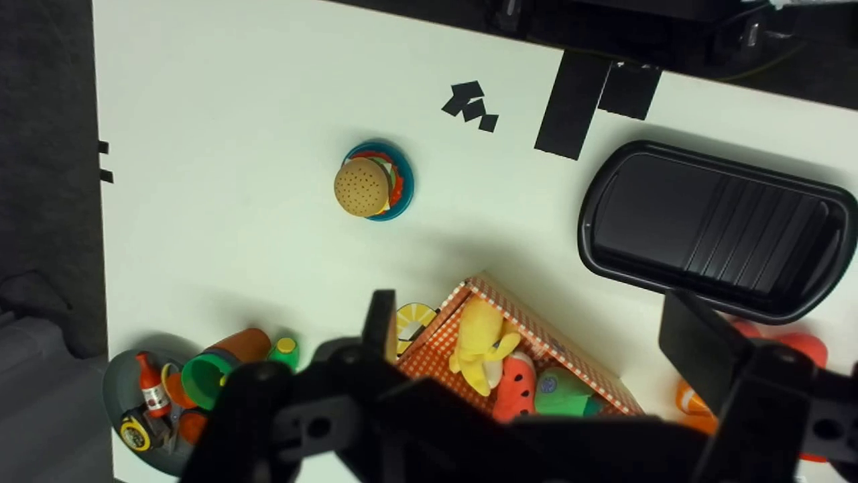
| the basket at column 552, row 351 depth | 52.5 centimetres |
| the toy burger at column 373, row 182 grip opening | 9.6 centimetres |
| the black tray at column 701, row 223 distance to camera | 53.3 centimetres |
